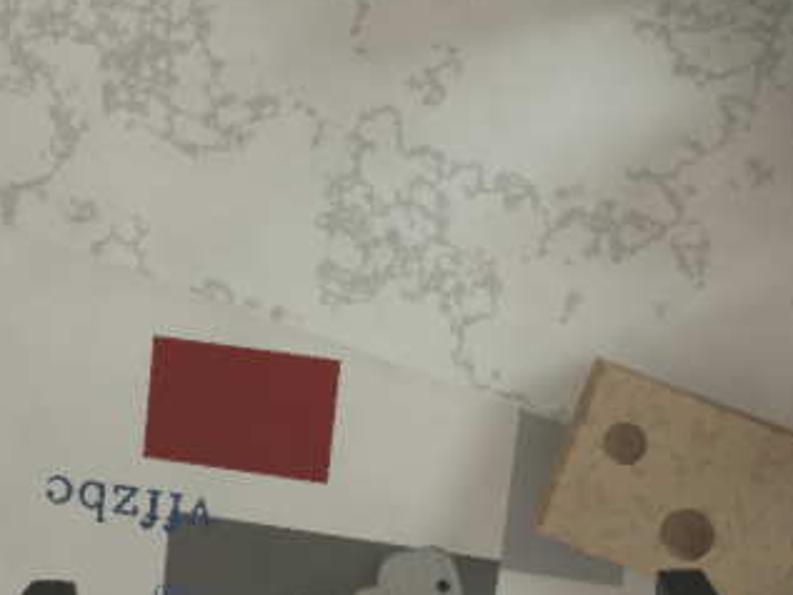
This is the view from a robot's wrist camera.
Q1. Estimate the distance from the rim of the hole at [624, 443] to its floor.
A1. Around 0.5 cm

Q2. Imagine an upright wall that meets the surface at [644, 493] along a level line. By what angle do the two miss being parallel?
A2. Around 90 degrees

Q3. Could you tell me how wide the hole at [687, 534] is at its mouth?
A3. Around 1.4 cm

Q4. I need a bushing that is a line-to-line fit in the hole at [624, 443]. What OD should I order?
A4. Around 1.1 cm

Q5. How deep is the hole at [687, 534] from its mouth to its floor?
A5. Around 0.7 cm

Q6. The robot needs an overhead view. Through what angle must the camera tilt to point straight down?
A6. Around 9 degrees

